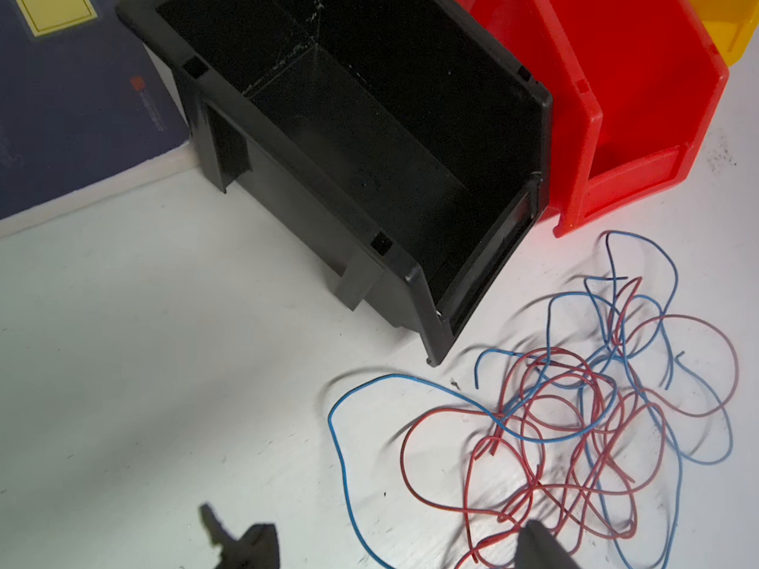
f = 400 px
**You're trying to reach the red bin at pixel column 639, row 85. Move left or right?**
right

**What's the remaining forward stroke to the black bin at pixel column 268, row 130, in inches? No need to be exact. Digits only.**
4

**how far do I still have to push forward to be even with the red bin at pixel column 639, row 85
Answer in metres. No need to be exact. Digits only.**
0.25

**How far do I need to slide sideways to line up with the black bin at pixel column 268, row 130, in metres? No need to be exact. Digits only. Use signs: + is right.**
-0.05

